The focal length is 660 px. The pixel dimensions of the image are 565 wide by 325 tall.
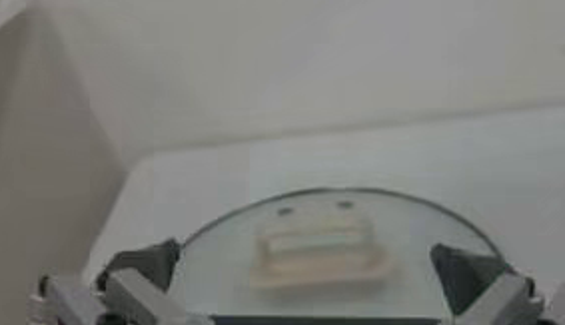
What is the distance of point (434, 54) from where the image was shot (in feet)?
2.271

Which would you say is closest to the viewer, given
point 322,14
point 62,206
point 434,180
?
point 434,180

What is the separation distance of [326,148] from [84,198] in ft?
1.002

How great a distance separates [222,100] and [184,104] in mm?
43

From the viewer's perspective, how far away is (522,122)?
68.2 centimetres

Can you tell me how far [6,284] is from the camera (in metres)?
0.859

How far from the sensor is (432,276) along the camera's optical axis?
51.1 centimetres

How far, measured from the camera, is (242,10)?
0.679m

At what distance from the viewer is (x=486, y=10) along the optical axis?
667 mm

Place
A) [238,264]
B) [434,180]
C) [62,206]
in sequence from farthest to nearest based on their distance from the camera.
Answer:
[62,206] → [434,180] → [238,264]

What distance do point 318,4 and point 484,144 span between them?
22.0cm

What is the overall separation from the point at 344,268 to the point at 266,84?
292 mm

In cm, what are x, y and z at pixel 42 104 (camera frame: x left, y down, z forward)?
(27.1, -6.6, 74.0)

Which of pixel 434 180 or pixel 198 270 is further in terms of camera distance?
pixel 434 180

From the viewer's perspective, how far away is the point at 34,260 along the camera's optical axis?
841 millimetres

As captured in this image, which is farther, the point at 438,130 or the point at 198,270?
the point at 438,130

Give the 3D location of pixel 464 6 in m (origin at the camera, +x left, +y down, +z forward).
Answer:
(-0.188, -0.161, 0.666)

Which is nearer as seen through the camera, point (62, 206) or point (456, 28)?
point (456, 28)

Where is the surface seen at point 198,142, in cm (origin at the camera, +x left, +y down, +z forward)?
(9.6, -2.4, 75.7)

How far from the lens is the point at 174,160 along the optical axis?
725mm

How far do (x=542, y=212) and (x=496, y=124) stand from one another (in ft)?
0.507

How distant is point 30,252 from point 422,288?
53.6cm

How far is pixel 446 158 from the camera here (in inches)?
25.56
